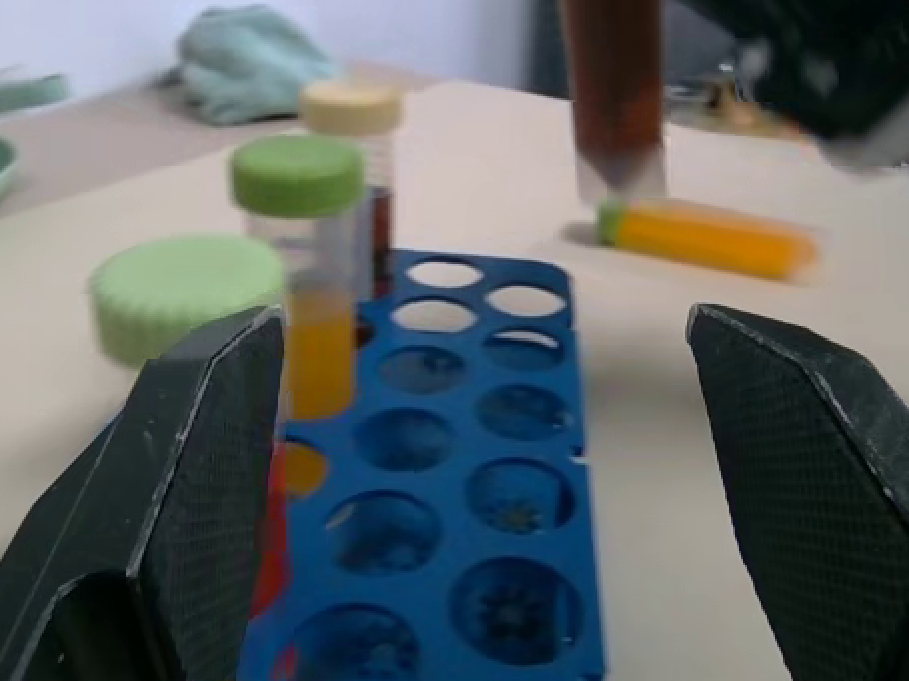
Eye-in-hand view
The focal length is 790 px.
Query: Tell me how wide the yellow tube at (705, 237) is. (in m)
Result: 0.030 metres
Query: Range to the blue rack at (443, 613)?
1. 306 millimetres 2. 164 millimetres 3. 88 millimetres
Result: 2. 164 millimetres
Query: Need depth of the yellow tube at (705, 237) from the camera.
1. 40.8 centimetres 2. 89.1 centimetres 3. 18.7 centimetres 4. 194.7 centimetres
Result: 1. 40.8 centimetres
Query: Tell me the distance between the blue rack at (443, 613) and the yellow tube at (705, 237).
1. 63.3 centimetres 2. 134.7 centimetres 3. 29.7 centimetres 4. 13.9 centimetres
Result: 3. 29.7 centimetres
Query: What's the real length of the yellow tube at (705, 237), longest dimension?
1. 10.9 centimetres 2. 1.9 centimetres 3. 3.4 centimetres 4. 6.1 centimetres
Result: 1. 10.9 centimetres
